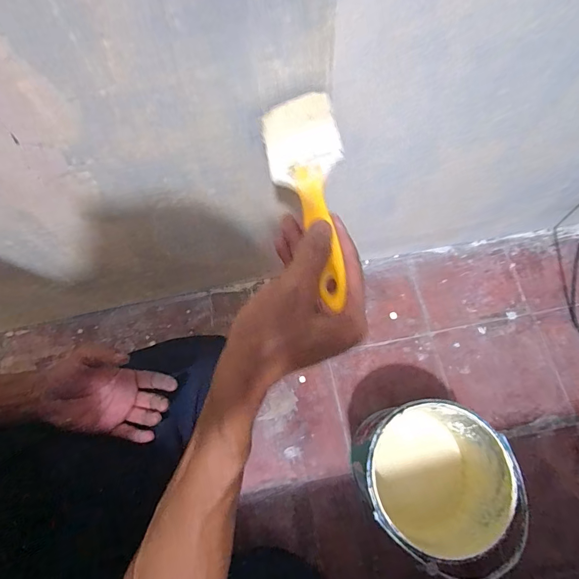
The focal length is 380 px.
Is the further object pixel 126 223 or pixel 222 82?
pixel 126 223

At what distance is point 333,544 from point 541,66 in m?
0.690

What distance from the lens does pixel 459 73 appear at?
36.6 centimetres

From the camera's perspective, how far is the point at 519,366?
2.255ft

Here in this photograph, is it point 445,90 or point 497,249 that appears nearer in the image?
point 445,90

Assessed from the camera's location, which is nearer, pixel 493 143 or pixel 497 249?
pixel 493 143

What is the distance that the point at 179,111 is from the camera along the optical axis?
346 millimetres

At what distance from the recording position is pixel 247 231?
0.564 meters

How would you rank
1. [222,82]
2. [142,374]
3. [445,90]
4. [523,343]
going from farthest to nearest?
[523,343] → [142,374] → [445,90] → [222,82]

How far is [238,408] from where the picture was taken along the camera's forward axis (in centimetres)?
25.0

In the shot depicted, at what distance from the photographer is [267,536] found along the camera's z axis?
607 millimetres

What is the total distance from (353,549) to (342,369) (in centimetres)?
28.1

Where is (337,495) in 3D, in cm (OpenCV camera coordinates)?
(7.9, 34.0, 62.6)

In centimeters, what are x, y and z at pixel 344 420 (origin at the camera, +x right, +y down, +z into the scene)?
(9.6, 23.0, 66.8)

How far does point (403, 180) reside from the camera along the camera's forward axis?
522 mm

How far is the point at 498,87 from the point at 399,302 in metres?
0.412

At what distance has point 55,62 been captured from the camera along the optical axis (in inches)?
11.18

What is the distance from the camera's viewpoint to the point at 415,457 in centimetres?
64.0

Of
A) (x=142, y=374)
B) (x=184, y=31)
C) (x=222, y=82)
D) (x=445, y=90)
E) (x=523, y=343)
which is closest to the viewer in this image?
(x=184, y=31)

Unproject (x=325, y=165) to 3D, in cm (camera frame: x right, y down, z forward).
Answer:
(2.8, -9.8, 29.9)

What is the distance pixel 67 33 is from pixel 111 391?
366 millimetres

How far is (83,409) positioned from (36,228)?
0.226 meters

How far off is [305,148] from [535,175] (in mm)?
445
